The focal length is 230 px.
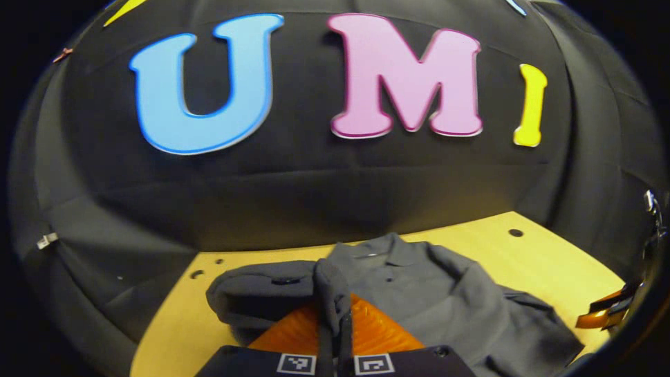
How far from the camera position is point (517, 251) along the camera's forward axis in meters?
0.419

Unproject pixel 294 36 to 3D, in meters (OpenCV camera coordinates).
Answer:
(-0.077, -0.329, 0.321)

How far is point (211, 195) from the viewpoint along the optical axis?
0.452 meters

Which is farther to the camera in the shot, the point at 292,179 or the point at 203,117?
the point at 292,179

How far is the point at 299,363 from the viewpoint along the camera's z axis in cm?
5.7

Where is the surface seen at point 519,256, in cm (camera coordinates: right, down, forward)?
(48.2, 19.3, 40.0)

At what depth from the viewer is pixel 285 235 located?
1.821 feet

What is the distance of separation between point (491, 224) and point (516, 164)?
0.235 m

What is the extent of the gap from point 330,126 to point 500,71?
0.489 m

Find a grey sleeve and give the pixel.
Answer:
[271,294]

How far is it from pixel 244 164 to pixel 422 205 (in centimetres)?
44.3

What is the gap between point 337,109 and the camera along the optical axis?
399mm

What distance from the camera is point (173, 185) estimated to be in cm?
41.7

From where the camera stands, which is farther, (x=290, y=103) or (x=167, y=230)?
(x=167, y=230)

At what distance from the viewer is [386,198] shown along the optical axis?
1.714 feet

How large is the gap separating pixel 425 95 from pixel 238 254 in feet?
2.152

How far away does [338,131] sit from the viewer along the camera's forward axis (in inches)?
16.53

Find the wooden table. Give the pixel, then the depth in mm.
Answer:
[517,248], 430 mm
